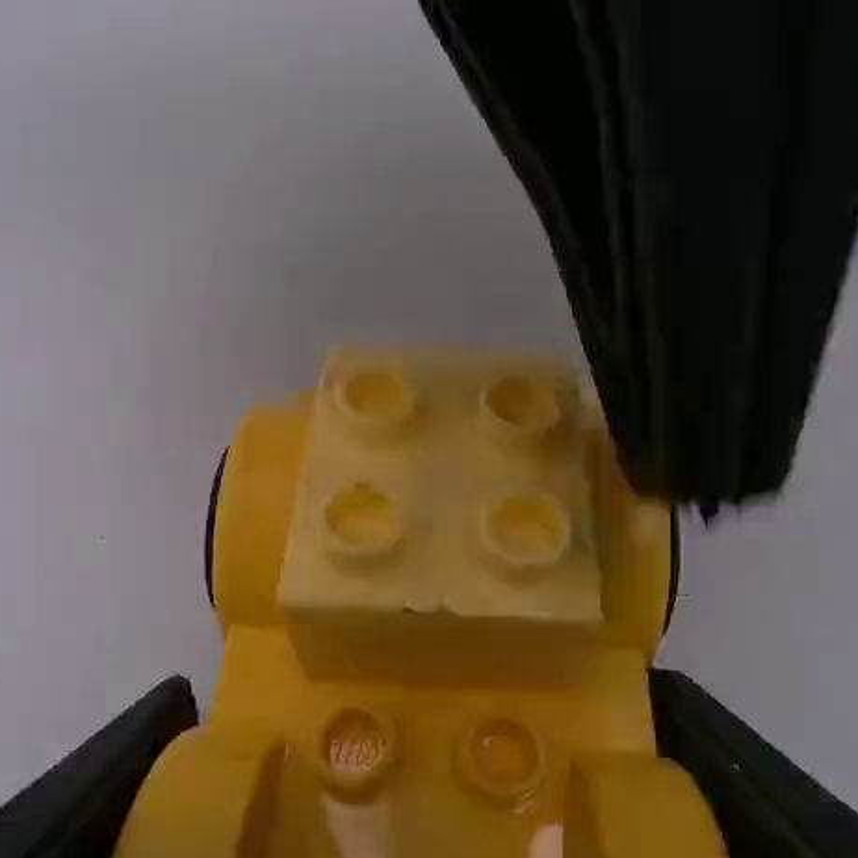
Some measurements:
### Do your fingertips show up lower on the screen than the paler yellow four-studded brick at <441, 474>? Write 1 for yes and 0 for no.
1

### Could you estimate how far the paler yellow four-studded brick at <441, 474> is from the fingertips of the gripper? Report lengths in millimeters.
37

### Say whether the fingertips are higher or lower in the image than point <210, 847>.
higher

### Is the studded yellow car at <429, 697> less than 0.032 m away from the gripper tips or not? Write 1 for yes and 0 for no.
1

